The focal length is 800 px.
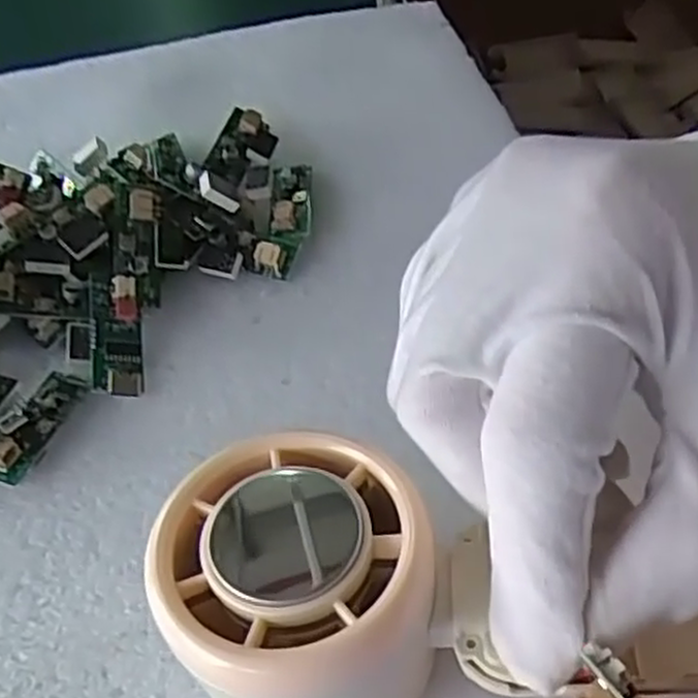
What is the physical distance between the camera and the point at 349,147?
0.31 meters

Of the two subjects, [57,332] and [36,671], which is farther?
[57,332]

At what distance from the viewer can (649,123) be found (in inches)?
34.96

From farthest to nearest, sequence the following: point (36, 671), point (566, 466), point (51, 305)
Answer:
point (51, 305)
point (36, 671)
point (566, 466)

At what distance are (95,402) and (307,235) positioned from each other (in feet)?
0.29

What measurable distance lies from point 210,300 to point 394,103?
122 millimetres

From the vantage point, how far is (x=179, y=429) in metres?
0.23

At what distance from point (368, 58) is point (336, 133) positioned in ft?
0.18

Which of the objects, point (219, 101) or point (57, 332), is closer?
point (57, 332)

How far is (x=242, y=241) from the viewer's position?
27.7cm

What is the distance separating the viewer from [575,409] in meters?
0.13

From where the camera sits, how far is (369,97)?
336 millimetres

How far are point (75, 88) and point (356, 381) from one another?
198mm

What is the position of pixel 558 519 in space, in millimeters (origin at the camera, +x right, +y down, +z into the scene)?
(37, 30, 134)

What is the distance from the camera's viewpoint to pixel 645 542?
138 millimetres

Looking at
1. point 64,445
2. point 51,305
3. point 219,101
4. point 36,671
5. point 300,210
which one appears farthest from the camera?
point 219,101

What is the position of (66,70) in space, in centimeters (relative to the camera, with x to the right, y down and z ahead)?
(-11.6, -11.4, 36.5)

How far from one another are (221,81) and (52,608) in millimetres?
224

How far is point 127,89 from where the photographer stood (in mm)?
354

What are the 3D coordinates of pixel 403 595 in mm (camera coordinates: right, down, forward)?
(10, 45, 141)

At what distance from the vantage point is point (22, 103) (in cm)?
35.5

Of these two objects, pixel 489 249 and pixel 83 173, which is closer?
pixel 489 249
